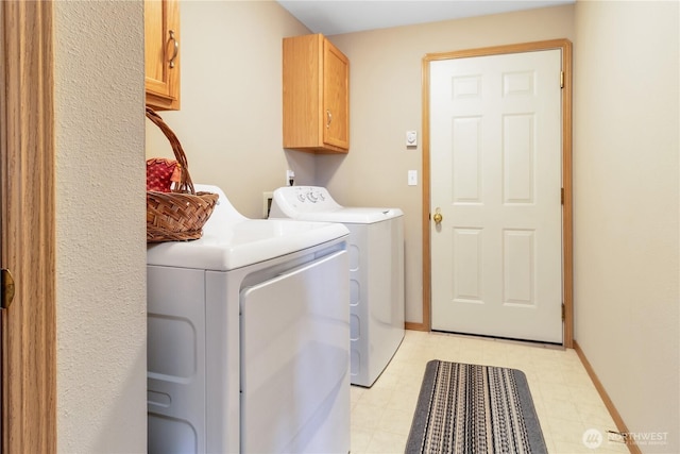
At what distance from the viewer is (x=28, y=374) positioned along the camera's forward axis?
0.60 metres

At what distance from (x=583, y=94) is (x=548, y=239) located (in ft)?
3.04

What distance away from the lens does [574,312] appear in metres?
2.77

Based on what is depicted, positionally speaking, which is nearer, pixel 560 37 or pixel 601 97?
pixel 601 97

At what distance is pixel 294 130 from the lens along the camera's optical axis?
276 centimetres

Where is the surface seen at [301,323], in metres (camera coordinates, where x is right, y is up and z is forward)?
(-0.11, -0.26, 1.15)

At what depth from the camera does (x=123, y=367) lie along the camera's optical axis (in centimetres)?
75

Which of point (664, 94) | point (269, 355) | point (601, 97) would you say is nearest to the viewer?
point (269, 355)

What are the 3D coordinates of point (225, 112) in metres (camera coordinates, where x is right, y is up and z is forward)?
(-0.59, 0.59, 2.18)

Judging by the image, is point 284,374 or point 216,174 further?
point 216,174

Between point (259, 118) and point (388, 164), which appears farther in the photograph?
point (388, 164)

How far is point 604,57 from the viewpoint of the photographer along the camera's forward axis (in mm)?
2033

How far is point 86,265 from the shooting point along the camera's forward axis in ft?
2.21

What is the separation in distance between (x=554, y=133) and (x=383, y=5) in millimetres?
1385

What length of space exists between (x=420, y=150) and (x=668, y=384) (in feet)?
6.84

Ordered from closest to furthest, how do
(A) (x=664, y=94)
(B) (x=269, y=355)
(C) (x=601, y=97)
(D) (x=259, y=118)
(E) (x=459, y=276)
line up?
(B) (x=269, y=355)
(A) (x=664, y=94)
(C) (x=601, y=97)
(D) (x=259, y=118)
(E) (x=459, y=276)

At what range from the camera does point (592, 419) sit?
1880 millimetres

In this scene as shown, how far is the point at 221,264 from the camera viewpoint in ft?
2.87

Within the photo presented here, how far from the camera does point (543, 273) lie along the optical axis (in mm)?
2846

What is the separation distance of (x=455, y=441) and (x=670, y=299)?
3.09 feet

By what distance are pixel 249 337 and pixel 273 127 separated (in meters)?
1.96

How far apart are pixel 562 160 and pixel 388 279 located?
4.56ft

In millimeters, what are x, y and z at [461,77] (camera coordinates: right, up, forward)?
(843, 1038, 2947)
